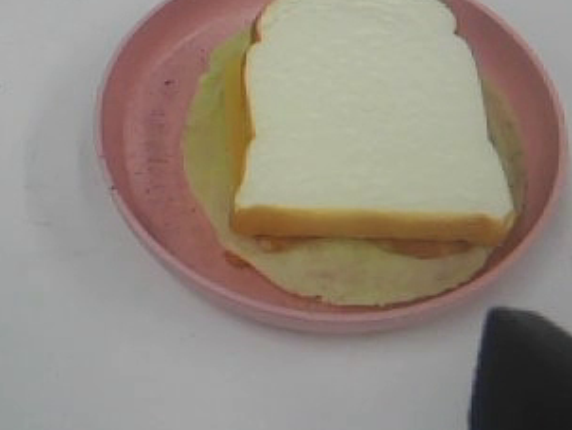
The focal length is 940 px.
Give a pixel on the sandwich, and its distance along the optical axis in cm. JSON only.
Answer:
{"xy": [364, 116], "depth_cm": 39.7}

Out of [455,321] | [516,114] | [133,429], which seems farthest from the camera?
[516,114]

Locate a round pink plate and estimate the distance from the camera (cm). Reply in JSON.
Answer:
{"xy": [143, 124], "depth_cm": 44.2}

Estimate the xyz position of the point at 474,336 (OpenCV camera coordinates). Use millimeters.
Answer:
(76, 48, 400)

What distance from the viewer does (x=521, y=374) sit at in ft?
0.36

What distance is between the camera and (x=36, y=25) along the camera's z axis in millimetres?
493

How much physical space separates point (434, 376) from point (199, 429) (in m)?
0.10

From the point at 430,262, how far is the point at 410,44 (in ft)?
0.32

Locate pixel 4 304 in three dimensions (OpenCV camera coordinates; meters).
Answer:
(-0.119, 0.038, 0.397)

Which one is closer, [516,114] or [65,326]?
[65,326]

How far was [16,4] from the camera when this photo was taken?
50.2cm

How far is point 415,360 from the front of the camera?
1.283 ft

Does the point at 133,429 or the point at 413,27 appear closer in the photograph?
the point at 133,429

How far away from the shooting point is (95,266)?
1.341 feet

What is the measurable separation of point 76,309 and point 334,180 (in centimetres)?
12.1

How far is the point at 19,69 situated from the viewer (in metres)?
0.47

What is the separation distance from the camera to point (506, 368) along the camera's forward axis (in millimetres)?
114

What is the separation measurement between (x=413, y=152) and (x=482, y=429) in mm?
274

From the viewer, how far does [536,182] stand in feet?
1.38
